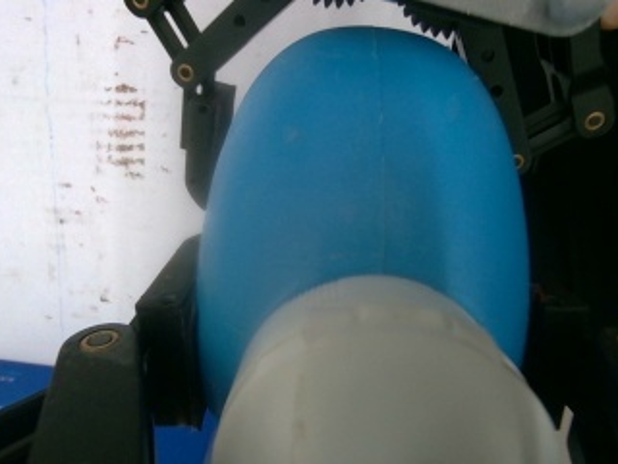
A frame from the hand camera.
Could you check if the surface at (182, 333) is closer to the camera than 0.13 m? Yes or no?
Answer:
Yes.
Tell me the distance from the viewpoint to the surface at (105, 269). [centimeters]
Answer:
36.5 cm.
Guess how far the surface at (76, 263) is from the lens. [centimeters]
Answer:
36.2 cm.
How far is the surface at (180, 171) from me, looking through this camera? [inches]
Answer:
13.8 in.
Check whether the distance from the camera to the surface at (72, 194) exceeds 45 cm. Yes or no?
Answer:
No.
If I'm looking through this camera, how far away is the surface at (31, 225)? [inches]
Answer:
13.9 in.
